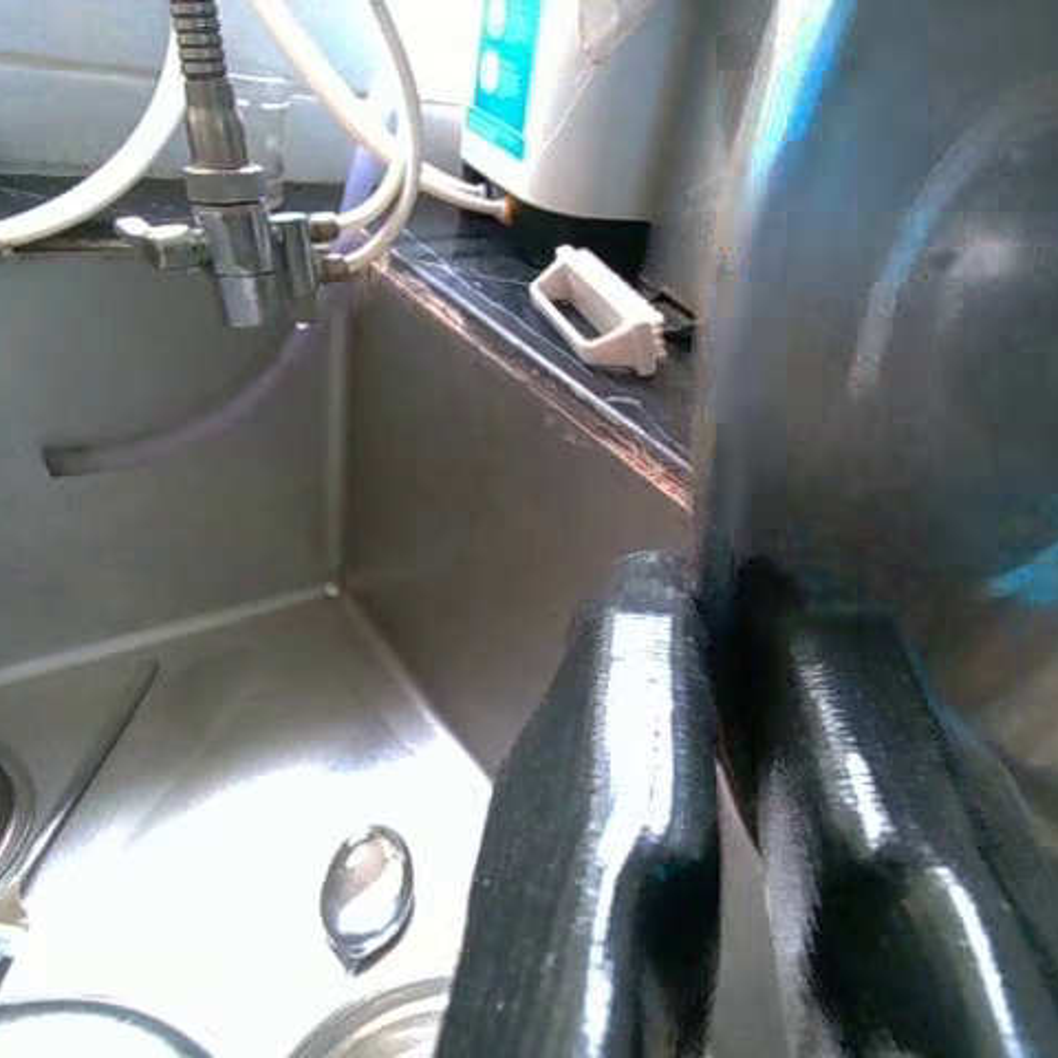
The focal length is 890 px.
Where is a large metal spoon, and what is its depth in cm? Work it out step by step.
Position in the image: (369, 887)
Opposite edges: (366, 829), (366, 966)
Span in pixels = 966 − 829 = 137 px
True span ≈ 6.3 cm
Distance from the camera = focal length × true span ÷ span in pixels = 890 × 6.3 ÷ 137 = 40.9 cm
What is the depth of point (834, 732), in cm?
6.6
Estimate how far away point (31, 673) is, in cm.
45.4
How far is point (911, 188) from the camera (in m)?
0.12
